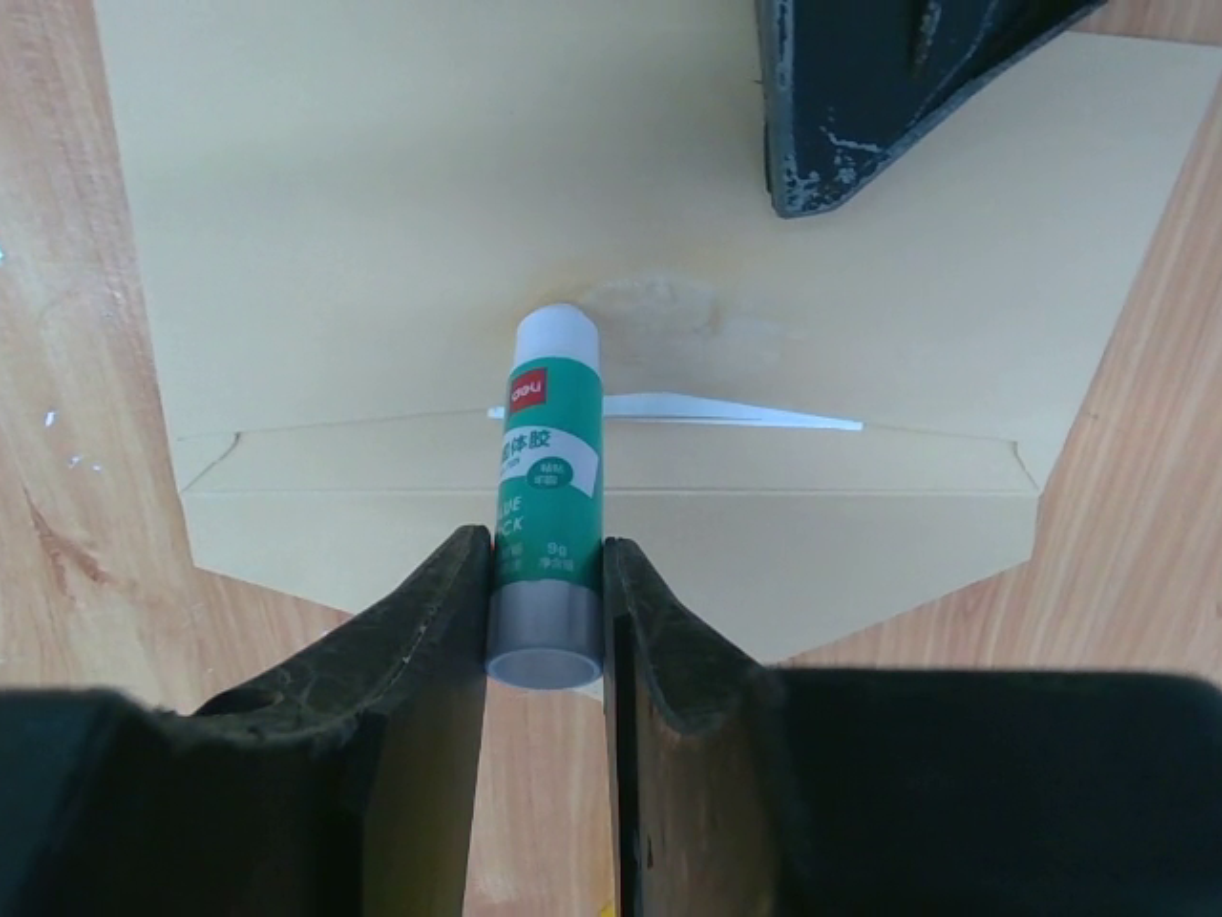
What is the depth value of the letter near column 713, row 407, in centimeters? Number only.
19.4

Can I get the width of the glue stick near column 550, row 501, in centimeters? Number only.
1.8

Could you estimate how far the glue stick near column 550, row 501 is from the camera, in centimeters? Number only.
13.8

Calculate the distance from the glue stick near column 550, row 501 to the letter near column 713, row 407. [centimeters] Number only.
6.9

